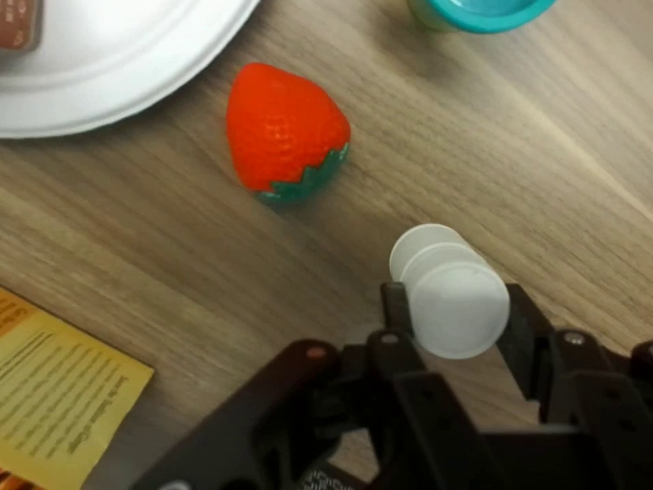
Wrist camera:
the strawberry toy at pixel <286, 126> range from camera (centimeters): 17.0
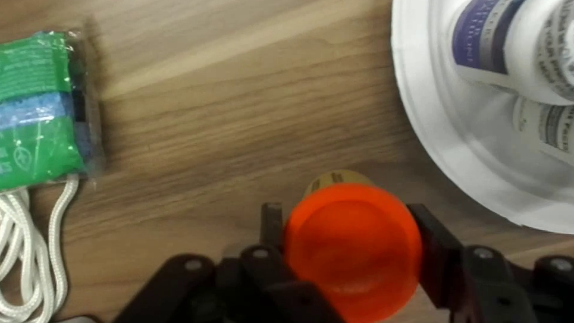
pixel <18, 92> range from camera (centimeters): 20.2
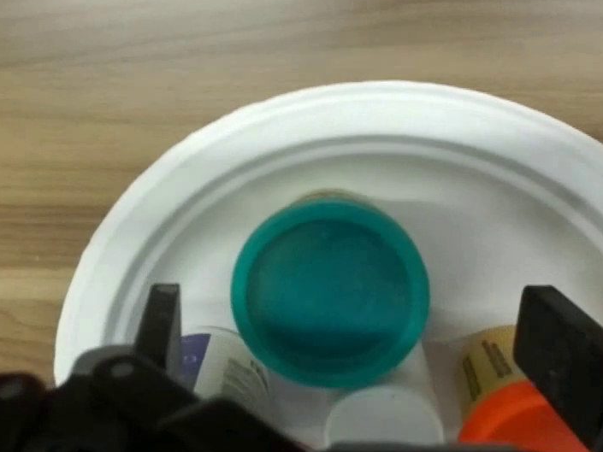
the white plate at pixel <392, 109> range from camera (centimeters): 18.3
